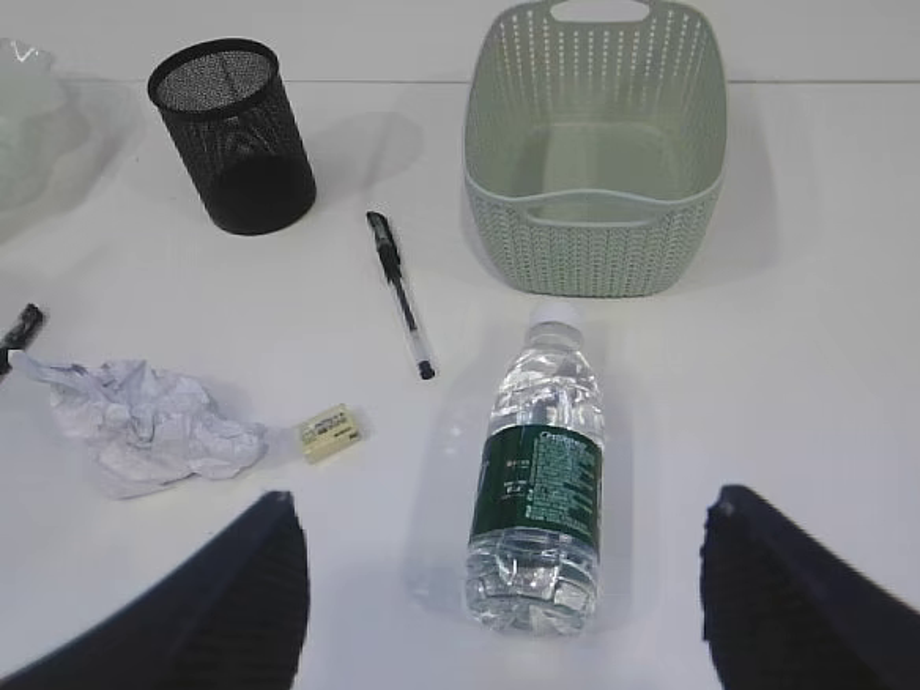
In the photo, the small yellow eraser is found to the left of the gripper.
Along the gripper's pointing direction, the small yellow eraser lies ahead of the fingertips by 10.8 inches.
